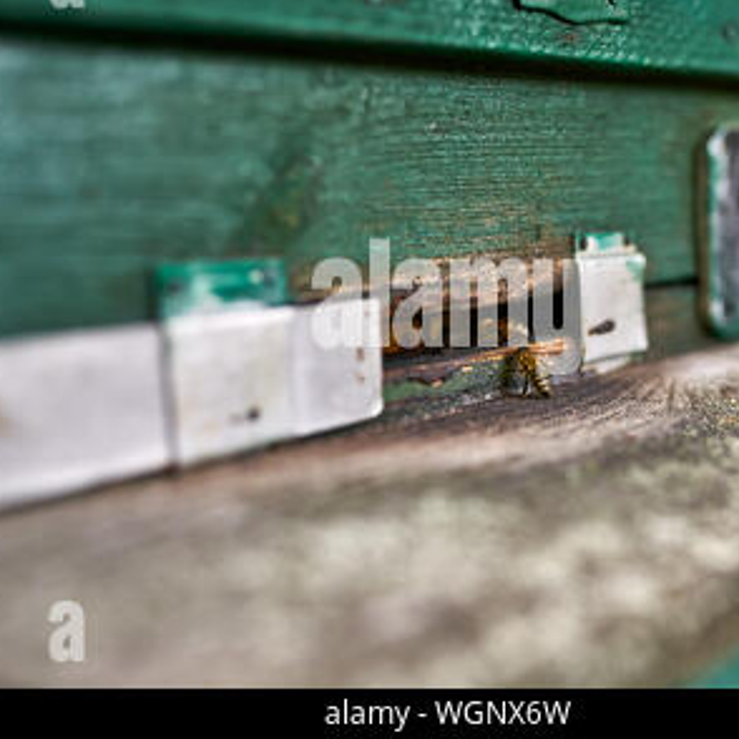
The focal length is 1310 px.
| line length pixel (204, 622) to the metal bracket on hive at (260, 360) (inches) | 2.5 |
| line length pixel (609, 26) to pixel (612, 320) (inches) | 2.9 |
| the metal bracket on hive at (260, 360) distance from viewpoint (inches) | 10.6 |
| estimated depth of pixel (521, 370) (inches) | 12.4 |
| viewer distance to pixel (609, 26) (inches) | 12.7 |
